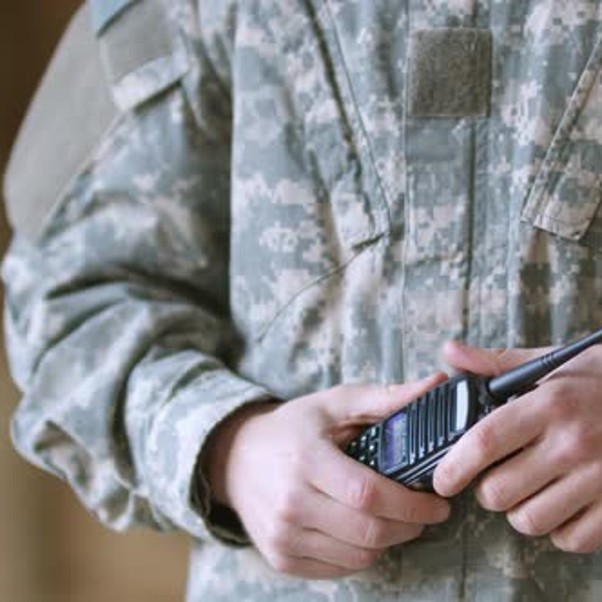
Prompt: Which is nearer to the camera, would you say: the velcro patch @ (58, 129) or the black handheld radio @ (475, 398)?
Response: black handheld radio

Prompt: depth of the radio antenna @ (573, 349)
Give it in cm. Just the number.
Response: 88.9

Prompt: I need to know if point (425, 245) is closer than 140 centimeters to the camera.
Response: yes

Prompt: How far is point (191, 338) from me, looking through this camera, in cm? Just the number.
Response: 108.4

Prompt: Estimate how far from the lens point (425, 361) is. Give it in cm. Just the number.
Response: 99.1

Prompt: Estimate the camera's range to point (57, 280). Give it in cm. Just the number.
Response: 109.5

